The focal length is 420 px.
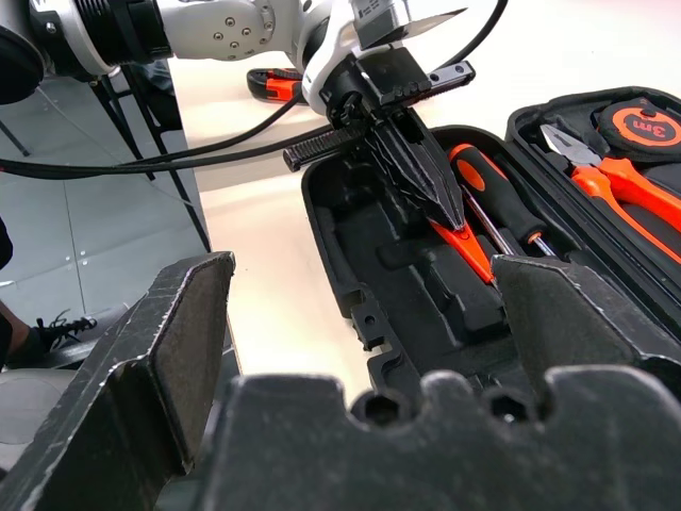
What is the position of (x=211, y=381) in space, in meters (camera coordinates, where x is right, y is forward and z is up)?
(-0.024, 0.079, -0.024)

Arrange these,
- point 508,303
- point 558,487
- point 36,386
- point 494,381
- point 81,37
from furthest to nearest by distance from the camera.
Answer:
point 36,386, point 81,37, point 494,381, point 508,303, point 558,487

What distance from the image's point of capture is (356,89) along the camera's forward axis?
22.8cm

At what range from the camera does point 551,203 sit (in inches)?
9.77

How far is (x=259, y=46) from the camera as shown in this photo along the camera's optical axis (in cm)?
26.3

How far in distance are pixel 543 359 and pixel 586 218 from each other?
195 mm

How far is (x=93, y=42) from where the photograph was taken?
234 mm

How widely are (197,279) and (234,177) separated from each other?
0.832 feet

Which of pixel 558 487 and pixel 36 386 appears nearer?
pixel 558 487

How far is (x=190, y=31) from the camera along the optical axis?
0.245 m

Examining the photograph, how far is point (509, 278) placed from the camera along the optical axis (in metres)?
0.094

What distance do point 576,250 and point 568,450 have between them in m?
0.220

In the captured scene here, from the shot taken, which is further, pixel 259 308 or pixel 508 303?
pixel 259 308

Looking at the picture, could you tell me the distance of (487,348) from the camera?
0.689ft

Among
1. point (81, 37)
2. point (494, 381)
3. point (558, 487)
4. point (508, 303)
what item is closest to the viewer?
point (558, 487)

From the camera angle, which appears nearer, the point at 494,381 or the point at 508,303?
the point at 508,303

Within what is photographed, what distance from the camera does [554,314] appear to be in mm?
75

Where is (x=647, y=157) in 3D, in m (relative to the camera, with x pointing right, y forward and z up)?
(0.203, 0.269, 0.064)

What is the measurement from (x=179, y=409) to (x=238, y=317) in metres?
0.176

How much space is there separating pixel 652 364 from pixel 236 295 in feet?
0.705

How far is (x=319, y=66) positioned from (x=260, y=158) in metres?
0.116

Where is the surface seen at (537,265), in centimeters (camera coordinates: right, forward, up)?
(4.0, 8.2, -0.2)

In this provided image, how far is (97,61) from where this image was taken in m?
0.243
